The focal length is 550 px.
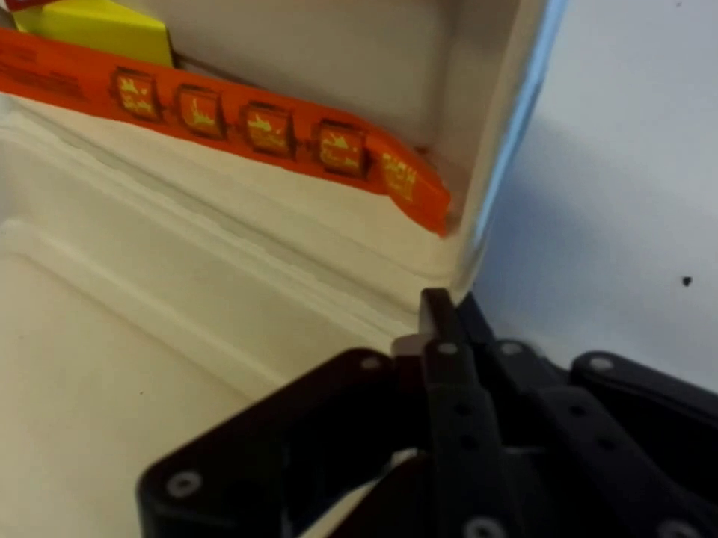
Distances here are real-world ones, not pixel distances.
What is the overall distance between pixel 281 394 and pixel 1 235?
266 mm

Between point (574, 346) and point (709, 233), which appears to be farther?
point (574, 346)

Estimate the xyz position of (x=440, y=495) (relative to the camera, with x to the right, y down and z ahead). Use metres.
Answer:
(0.011, 0.031, 0.075)

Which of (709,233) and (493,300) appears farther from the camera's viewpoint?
(493,300)

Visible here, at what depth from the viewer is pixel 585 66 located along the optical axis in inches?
7.89

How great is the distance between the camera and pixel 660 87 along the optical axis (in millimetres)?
195

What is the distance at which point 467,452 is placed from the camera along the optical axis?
87 millimetres

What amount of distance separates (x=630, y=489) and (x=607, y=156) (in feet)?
0.520

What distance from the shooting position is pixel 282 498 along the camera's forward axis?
0.291 feet

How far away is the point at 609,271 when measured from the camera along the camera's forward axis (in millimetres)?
220

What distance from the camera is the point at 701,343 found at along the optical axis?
0.216 m

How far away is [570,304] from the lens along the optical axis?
0.229 m

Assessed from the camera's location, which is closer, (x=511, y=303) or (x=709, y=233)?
(x=709, y=233)

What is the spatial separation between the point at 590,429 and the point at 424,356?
0.134 ft

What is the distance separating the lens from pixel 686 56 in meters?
0.190

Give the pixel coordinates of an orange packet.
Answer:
(200, 116)

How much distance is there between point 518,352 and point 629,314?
0.389 ft

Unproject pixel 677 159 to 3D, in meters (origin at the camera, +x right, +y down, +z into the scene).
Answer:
(0.114, -0.039, 0.200)
